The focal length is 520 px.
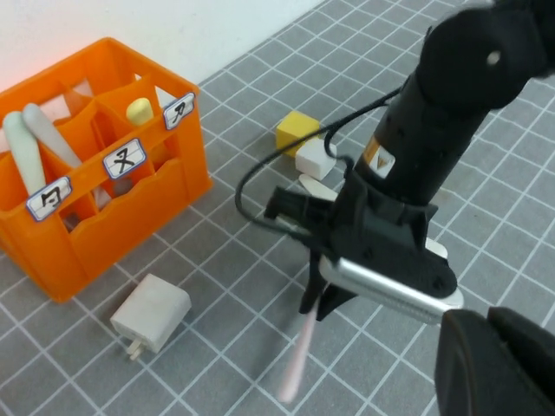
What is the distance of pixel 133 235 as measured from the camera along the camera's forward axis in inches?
20.48

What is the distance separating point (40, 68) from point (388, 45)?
1.598 feet

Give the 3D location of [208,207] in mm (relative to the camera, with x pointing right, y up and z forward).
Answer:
(-72, 7, 571)

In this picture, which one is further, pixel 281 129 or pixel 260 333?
pixel 281 129

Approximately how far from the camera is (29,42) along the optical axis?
49.4cm

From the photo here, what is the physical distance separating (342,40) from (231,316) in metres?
0.49

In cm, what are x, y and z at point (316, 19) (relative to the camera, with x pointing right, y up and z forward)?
(6.5, 30.8, 83.2)

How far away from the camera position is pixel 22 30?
1.586 ft

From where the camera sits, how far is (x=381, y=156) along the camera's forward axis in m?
0.34

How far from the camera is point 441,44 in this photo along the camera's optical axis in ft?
0.96

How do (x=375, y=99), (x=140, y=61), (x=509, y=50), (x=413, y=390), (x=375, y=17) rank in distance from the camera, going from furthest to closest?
1. (x=375, y=17)
2. (x=375, y=99)
3. (x=140, y=61)
4. (x=413, y=390)
5. (x=509, y=50)

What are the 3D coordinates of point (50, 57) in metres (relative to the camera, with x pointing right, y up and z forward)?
(-0.220, 0.154, 0.519)

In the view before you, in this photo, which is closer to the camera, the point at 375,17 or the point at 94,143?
the point at 94,143

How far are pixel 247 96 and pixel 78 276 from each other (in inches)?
13.30

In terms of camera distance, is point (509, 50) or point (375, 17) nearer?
point (509, 50)

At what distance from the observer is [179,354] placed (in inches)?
17.99

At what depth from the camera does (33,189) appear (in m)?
0.45

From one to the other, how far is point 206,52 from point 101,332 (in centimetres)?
39.2

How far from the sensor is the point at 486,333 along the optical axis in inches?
3.82

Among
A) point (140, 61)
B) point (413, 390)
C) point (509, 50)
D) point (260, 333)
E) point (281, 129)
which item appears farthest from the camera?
point (281, 129)

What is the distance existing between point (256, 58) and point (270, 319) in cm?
43.1

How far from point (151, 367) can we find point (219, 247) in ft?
0.45

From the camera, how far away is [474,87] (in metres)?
0.29
